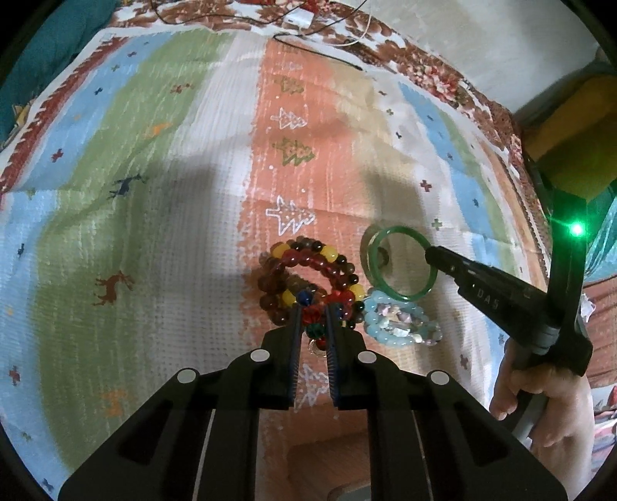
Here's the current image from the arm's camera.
In this image, the depth of pixel (346, 241) is roughly 21 centimetres.
Of pixel (290, 435) and pixel (341, 51), the one in front from the camera's view is pixel (290, 435).
Looking through the camera, pixel (484, 179) is about 43 centimetres away.
Pixel (328, 420) appears at a camera distance of 15 centimetres.
The distance between the lens and pixel (391, 289) is 20 centimetres.
Pixel (178, 282) has a depth from the camera of 15 centimetres.
